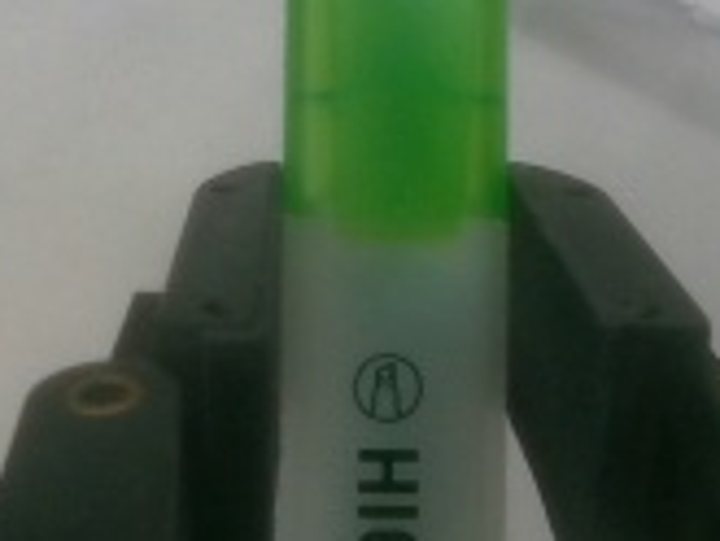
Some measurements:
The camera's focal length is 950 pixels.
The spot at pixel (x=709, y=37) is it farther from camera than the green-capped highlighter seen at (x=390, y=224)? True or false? True.
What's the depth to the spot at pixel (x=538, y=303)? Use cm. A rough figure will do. It's roughly 8 centimetres from the lens.
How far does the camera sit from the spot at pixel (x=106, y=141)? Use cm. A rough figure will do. Its depth is about 22 centimetres.
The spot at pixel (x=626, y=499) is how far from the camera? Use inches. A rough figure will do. 3 inches.
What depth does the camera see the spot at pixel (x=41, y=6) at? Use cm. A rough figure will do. It's about 24 centimetres away.
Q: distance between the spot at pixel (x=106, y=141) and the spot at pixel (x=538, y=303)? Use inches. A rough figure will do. About 6 inches, straight-line.
